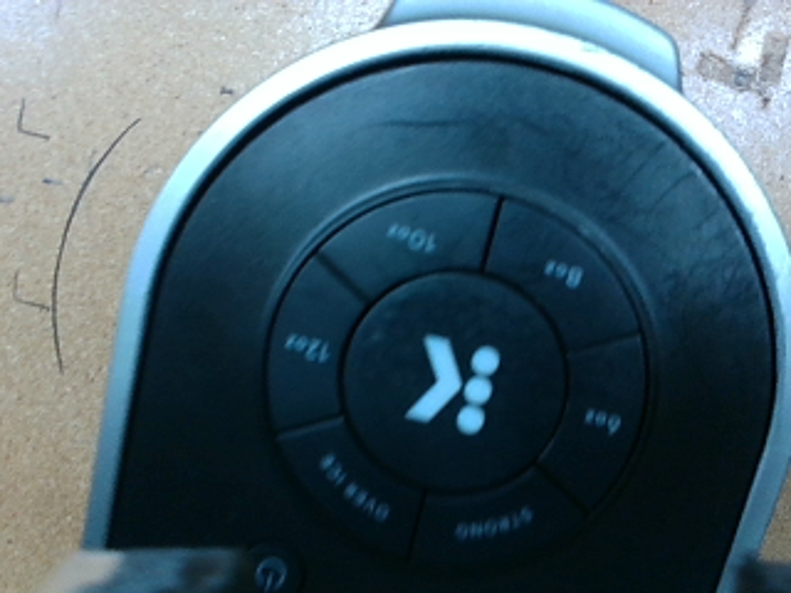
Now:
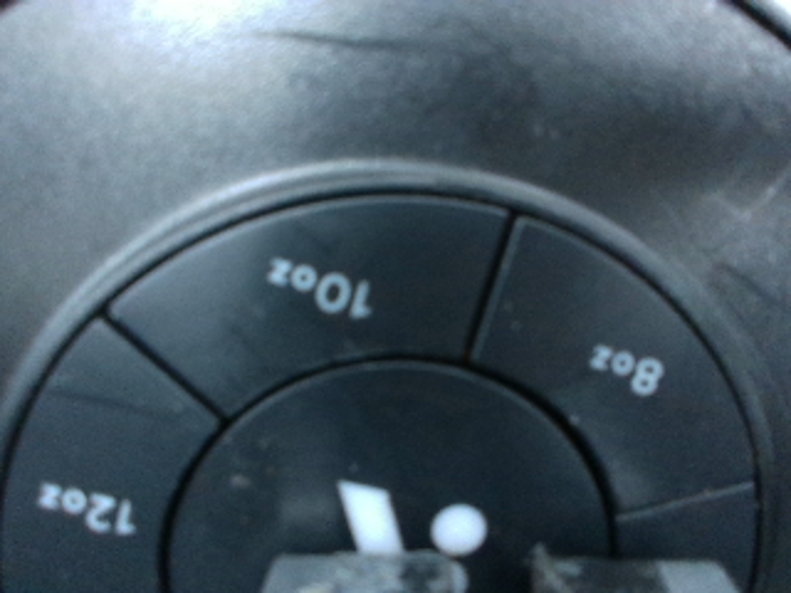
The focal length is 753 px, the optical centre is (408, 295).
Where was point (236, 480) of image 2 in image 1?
[375, 335]
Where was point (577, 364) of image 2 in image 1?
[538, 271]
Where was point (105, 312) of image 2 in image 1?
[316, 253]
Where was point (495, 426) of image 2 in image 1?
[500, 304]
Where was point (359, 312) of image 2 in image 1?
[430, 248]
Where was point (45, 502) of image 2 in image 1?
[287, 346]
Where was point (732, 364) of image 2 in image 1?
[621, 269]
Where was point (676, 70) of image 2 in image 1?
[575, 126]
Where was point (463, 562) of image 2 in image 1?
[489, 378]
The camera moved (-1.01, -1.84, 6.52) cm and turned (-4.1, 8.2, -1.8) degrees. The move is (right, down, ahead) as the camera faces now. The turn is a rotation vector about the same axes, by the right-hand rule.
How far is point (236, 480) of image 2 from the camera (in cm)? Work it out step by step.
Same point in image 1: (375, 335)
Lens distortion: small
With the camera's turn undone = (375, 335) rotated by (4.1, -8.2, 1.8) degrees = (265, 278)
Shift in y = 278 - 480 = -202 px
Pixels from centre = 278 - 295 = -17 px
Depth = (focal length · move down - pixels from centre · move ahead) / shift = (753 · (-1.84) - (-17) · 6.52) / (-202) = (-1385.52 - (-110.84)) / (-202) = -1274.68 / (-202) = 6.3 cm
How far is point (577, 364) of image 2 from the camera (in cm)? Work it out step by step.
Same point in image 1: (538, 271)
Lens distortion: small
With the camera's turn undone = (538, 271) rotated by (4.1, -8.2, 1.8) degrees = (431, 220)
Shift in x = 431 - 577 = -146 px
Pixels from centre = 431 - 408 = 23 px
Depth = (focal length · move right - pixels from centre · move ahead) / shift = (753 · (-1.01) - 23 · 6.52) / (-146) = (-760.53 - 149.96) / (-146) = -910.49 / (-146) = 6.2 cm
